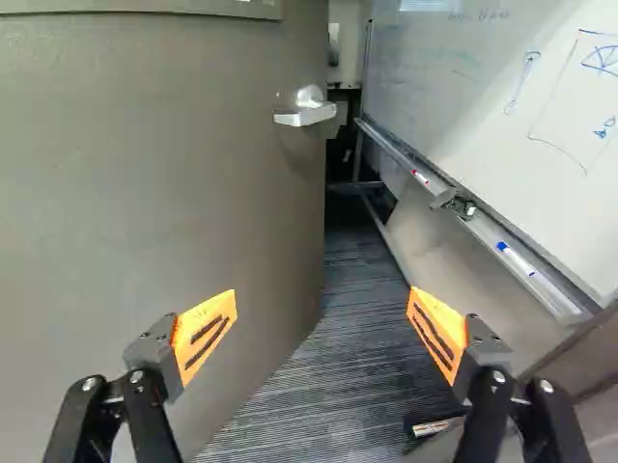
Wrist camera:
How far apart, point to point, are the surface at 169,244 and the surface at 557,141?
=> Close to 86.1 cm.
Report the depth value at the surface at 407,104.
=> Looks like 114.1 cm.
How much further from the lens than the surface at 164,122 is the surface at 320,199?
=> It's 39.8 cm farther away.
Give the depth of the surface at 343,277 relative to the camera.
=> Depth: 143.1 cm.
